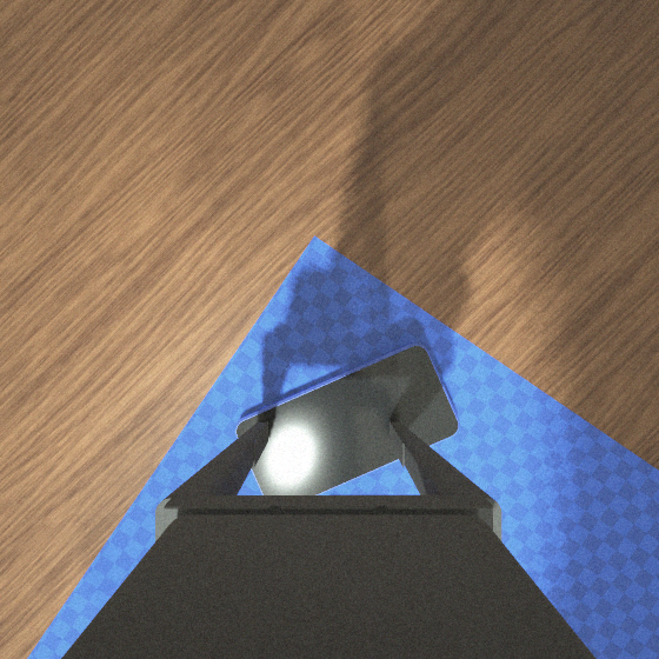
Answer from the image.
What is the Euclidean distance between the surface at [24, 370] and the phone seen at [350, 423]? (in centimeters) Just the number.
23.2
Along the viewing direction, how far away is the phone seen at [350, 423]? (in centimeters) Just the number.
16.0
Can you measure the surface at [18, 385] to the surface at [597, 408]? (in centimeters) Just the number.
40.6
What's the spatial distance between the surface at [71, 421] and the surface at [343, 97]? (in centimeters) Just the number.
29.7
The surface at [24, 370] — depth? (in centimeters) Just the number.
17.0
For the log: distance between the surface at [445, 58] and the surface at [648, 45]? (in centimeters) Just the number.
14.0
